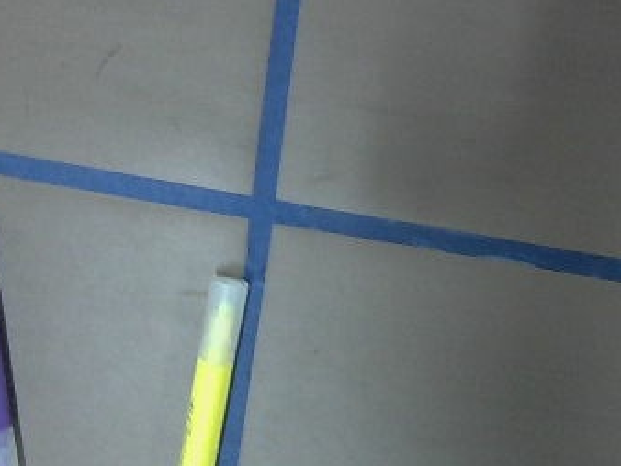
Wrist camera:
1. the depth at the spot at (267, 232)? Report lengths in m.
About 0.367 metres.
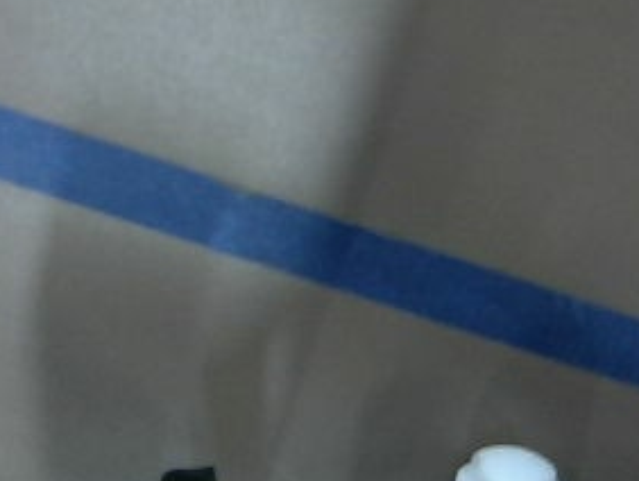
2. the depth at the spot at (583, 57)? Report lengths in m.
About 0.136 metres.
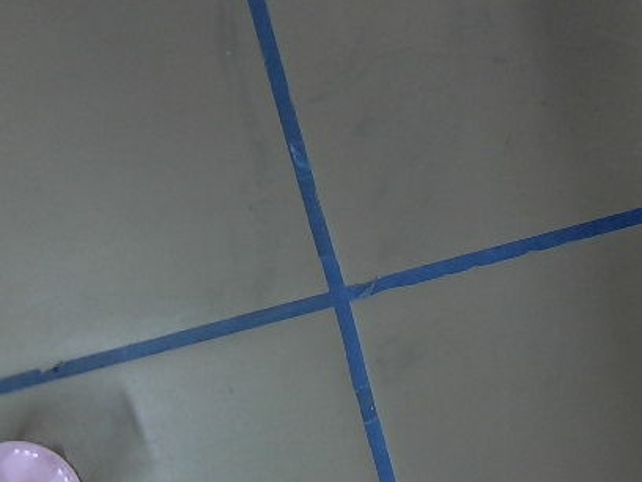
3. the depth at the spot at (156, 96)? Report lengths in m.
About 0.439 metres.
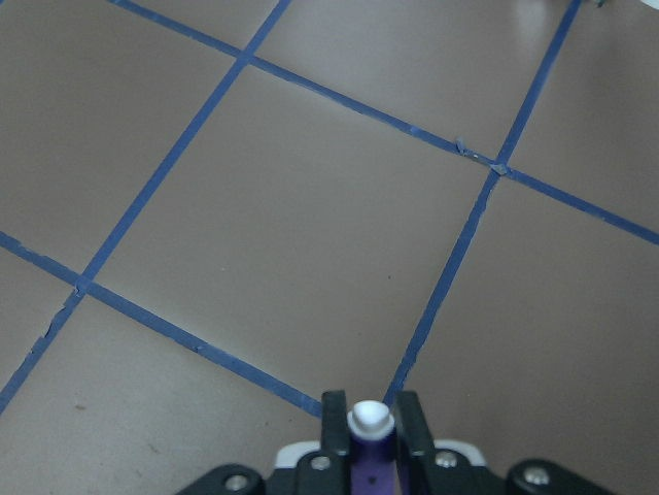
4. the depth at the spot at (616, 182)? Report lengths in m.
About 0.398 metres.
